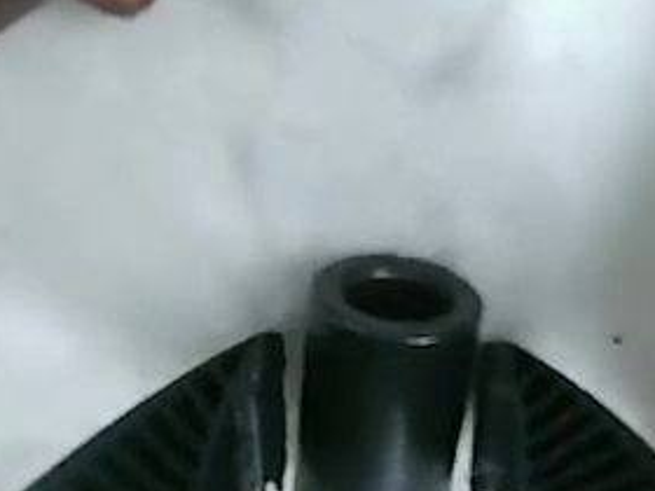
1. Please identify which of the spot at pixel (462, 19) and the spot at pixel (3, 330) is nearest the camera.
Pretty sure it's the spot at pixel (462, 19).
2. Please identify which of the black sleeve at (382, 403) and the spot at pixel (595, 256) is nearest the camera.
Pretty sure it's the black sleeve at (382, 403).
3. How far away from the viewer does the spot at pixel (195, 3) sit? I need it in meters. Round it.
It's 0.14 m away.
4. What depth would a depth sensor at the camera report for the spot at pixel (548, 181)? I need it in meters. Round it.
Its depth is about 0.15 m.
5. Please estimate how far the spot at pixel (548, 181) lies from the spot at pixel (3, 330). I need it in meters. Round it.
About 0.09 m apart.
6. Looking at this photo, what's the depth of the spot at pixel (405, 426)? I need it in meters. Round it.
Roughly 0.13 m.
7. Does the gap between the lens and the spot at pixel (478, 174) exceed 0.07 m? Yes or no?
Yes
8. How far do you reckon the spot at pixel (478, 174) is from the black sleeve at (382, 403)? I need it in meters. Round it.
Close to 0.04 m.
